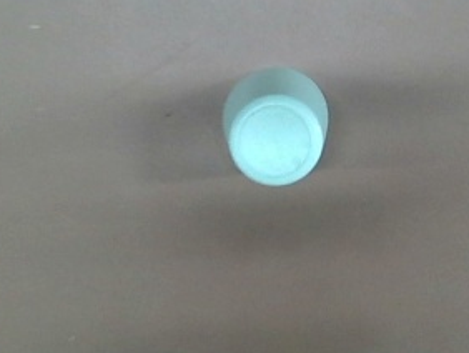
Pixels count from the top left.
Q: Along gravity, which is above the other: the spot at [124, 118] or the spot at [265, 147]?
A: spot at [265, 147]
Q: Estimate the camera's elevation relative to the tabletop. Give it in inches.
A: 18.0
